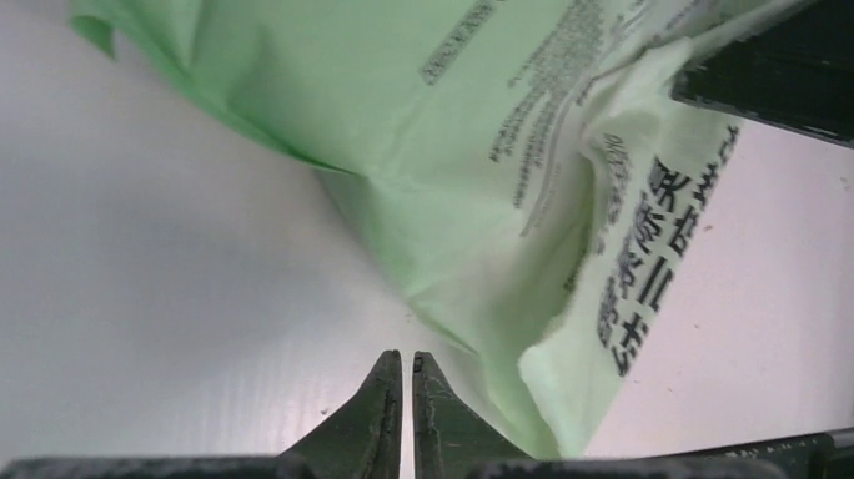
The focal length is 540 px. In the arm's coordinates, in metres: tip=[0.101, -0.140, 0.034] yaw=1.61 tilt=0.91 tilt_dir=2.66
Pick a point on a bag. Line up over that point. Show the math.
Bag: at (517, 165)
Spot straight below the gripper: (356, 346)
Error right in the image ≈ 0.039 m
Error up in the image ≈ 0.057 m
Image right, in the arm's axes = (cos(yaw), sin(yaw)) = (cos(1.61), sin(1.61)) = (-0.039, 0.999)
Image up, in the arm's axes = (-sin(yaw), cos(yaw)) = (-0.999, -0.039)
Move = error right × image right + error up × image up = 0.039 × (-0.039, 0.999) + 0.057 × (-0.999, -0.039) = (-0.058, 0.037) m
New position = tip + move = (0.101, -0.140) + (-0.058, 0.037) = (0.043, -0.103) m
Distance to move = √((-0.058)² + 0.037²) = 0.069 m
Lined up to begin with (within 0.02 m)? 0.069 ≥ 0.02, so no
